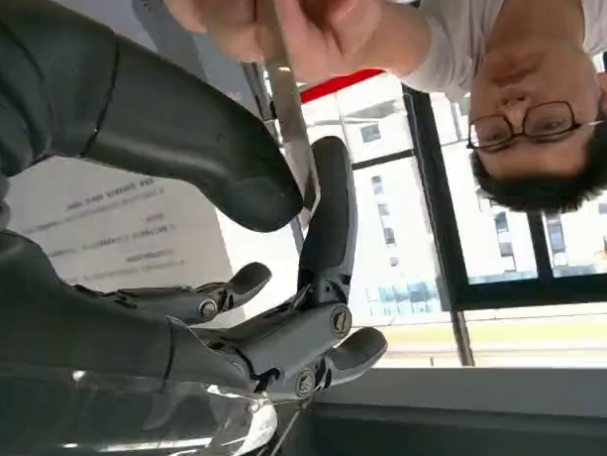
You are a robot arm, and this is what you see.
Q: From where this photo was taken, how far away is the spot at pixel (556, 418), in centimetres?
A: about 267.8 centimetres
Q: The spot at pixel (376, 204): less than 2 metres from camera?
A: no
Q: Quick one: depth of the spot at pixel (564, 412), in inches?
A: about 105.4 inches
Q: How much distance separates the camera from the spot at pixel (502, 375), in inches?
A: about 114.5 inches
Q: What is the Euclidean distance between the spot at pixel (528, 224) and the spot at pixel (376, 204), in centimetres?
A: about 118.8 centimetres
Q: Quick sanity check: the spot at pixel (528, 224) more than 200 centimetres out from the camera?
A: yes
